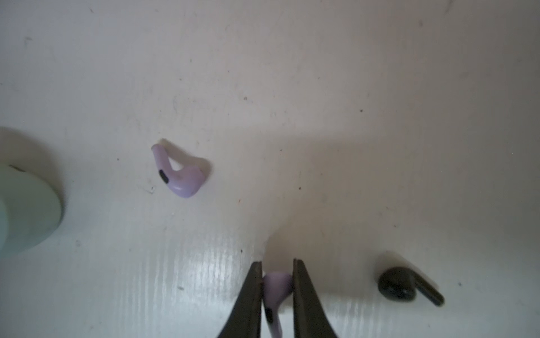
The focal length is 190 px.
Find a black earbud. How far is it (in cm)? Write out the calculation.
Position in the image: (400, 282)
Opposite edges: (378, 281), (434, 288)
Span in the image = sqrt((434 - 378)^2 + (288 - 281)^2) = 56 px
Physical span ≈ 2.8 cm
Depth = focal length * physical span / span in the image = 190 * 2.8 / 56 = 9.5 cm
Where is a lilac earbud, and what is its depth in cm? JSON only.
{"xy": [184, 181], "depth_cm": 9.2}
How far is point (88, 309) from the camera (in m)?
0.11
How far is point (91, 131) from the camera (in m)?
0.10
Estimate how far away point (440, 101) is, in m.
0.10
